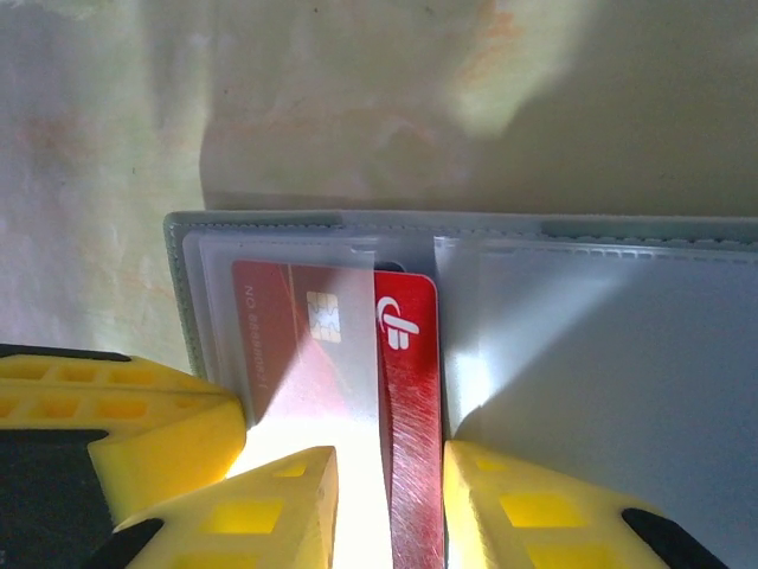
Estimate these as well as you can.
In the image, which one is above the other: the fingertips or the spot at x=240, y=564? The fingertips.
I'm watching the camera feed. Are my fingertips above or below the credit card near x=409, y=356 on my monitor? Below.
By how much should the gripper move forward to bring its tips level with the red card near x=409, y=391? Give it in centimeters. 0.6 cm.
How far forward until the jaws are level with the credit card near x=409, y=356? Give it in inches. 0.3 in.
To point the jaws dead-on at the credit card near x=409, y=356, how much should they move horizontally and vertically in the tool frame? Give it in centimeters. Right: 0.3 cm, up: 2.2 cm.
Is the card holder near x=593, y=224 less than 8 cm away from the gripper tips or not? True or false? True.
